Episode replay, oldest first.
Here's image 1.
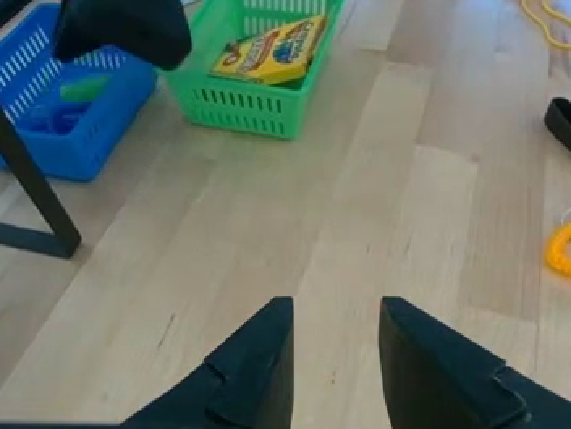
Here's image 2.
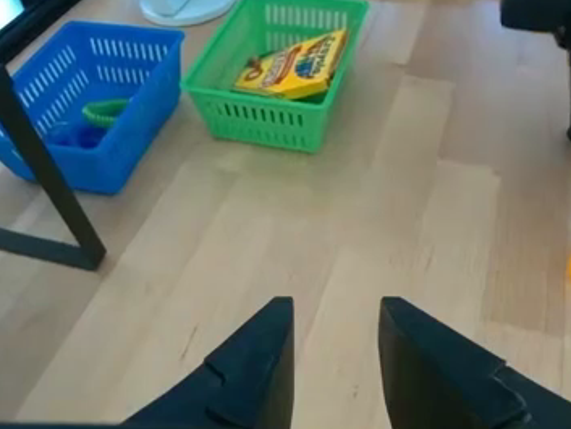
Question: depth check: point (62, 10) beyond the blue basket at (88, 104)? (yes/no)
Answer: yes

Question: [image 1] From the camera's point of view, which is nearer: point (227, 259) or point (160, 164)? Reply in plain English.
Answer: Looks like point (227, 259).

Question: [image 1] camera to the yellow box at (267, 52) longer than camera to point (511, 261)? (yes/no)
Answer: yes

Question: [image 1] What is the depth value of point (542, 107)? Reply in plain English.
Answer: About 0.426 m from the camera.

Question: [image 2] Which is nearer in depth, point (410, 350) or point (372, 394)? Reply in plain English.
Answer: Point (410, 350) is closer to the camera.

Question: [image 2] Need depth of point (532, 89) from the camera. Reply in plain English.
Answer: Approximately 0.450 m.

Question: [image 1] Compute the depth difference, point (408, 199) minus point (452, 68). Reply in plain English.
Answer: That's about -0.096 m.

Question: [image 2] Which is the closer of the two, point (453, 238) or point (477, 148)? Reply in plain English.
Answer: The nearer one is point (453, 238).

